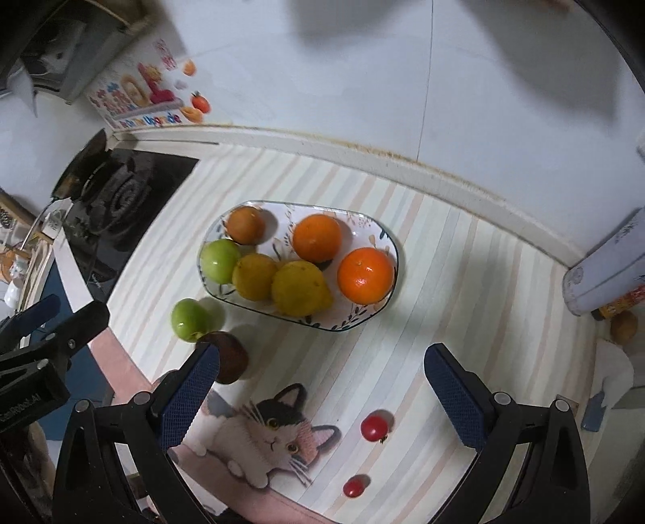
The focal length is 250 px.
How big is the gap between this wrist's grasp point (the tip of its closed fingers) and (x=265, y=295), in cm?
15.9

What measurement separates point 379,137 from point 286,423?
0.39 meters

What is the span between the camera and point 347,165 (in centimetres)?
37.3

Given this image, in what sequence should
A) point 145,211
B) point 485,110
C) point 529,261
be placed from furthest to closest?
point 145,211
point 529,261
point 485,110

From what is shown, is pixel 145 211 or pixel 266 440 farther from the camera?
pixel 145 211

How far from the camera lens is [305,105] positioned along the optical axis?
30.4 centimetres

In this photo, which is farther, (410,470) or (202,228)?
(202,228)

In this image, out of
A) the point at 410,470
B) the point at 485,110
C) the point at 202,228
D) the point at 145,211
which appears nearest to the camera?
the point at 485,110

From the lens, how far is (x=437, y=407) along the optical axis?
232 mm

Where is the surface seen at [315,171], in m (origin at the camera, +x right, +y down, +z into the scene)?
(-0.009, -0.169, 0.383)

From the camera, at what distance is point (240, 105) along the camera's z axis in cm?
35.2

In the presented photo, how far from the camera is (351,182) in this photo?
1.189 feet

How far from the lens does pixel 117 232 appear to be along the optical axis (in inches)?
16.37

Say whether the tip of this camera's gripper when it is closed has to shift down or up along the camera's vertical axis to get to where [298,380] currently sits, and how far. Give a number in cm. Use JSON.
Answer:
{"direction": "down", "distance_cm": 8.6}

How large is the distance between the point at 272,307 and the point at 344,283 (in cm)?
8.9

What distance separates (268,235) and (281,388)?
20.2cm

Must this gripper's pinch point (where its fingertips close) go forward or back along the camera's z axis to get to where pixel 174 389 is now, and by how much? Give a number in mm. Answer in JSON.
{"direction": "back", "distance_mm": 60}

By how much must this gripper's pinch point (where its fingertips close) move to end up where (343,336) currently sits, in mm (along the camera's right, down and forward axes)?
(25, 35, 153)

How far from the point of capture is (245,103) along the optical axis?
0.34 meters

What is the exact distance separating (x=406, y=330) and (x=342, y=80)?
314mm

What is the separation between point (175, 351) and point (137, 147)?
29.38 inches

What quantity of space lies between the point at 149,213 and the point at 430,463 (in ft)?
2.08

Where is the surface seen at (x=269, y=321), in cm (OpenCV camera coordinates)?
(-6.5, 5.8, 30.2)

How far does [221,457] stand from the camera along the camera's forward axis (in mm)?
240

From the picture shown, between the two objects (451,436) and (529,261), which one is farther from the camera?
(529,261)

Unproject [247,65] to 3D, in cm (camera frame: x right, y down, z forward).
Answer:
(-10.9, -30.8, 26.0)

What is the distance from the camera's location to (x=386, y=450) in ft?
0.73
